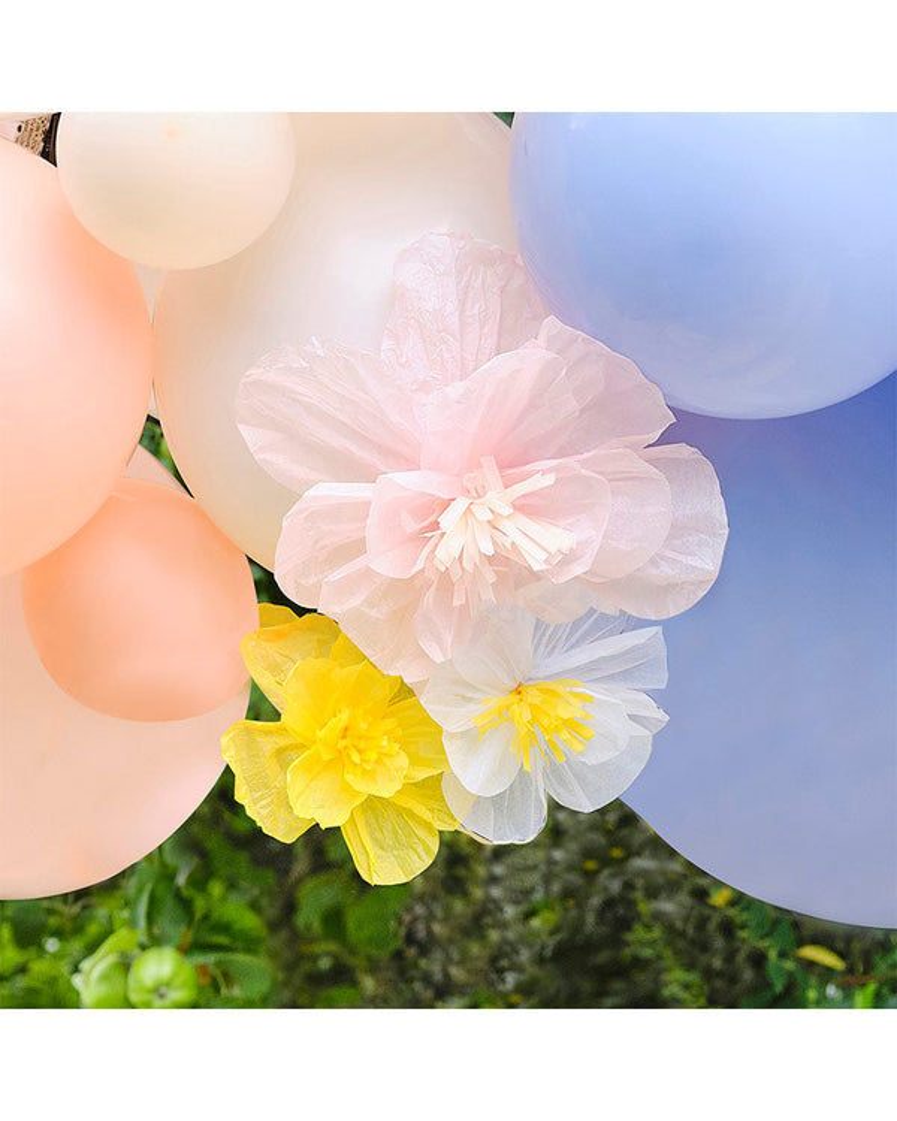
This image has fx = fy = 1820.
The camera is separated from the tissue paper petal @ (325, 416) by one hundred four centimetres.
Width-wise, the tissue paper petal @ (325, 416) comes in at nine centimetres.
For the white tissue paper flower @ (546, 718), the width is sixteen centimetres.
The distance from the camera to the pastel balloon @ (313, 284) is one hundred six centimetres.
